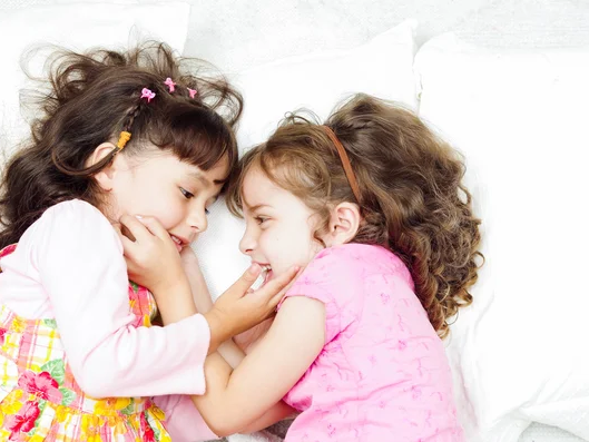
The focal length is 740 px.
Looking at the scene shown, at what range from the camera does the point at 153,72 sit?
1.36 meters

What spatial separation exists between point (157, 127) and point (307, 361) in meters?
0.47

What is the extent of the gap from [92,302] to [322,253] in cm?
37

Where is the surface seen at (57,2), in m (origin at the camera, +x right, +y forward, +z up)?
(-0.52, 1.61, 0.48)

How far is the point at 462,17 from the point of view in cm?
174

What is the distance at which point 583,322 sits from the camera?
1.28m

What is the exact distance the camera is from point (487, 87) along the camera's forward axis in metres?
1.42

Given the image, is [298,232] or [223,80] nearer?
[298,232]

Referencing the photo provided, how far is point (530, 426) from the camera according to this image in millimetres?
1398

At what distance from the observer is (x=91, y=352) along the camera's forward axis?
1.05 meters

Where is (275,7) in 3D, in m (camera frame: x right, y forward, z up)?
(-0.04, 1.69, 0.49)

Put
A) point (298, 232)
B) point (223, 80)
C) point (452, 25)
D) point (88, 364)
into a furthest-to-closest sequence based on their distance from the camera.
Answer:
1. point (452, 25)
2. point (223, 80)
3. point (298, 232)
4. point (88, 364)

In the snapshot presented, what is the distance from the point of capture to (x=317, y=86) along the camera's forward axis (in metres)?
1.46

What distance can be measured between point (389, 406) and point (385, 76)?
68 centimetres

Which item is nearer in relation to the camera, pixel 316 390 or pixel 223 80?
pixel 316 390

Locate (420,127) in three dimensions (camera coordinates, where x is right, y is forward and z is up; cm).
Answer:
(23, 135, 17)

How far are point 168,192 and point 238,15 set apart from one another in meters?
0.63

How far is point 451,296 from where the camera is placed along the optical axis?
4.35ft

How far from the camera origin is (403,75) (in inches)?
59.0

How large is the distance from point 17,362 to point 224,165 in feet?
1.55

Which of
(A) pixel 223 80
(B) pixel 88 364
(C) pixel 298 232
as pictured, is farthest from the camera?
(A) pixel 223 80

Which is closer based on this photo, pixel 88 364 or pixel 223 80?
pixel 88 364

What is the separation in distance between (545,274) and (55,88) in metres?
0.96
